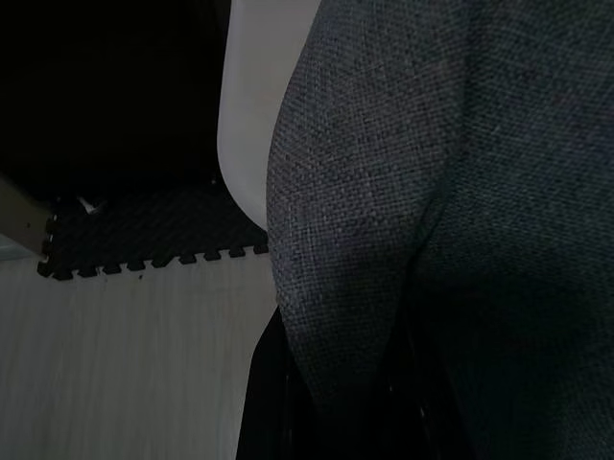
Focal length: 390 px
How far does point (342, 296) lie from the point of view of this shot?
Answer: 6.4 cm, roughly.
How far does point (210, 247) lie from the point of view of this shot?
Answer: 85.1 cm, roughly.
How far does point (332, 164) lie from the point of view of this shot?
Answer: 6.7 cm, roughly.
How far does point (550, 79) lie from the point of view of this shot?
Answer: 6.5 cm, roughly.
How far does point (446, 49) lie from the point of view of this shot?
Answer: 6.3 cm, roughly.
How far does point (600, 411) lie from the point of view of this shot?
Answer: 8.8 cm, roughly.
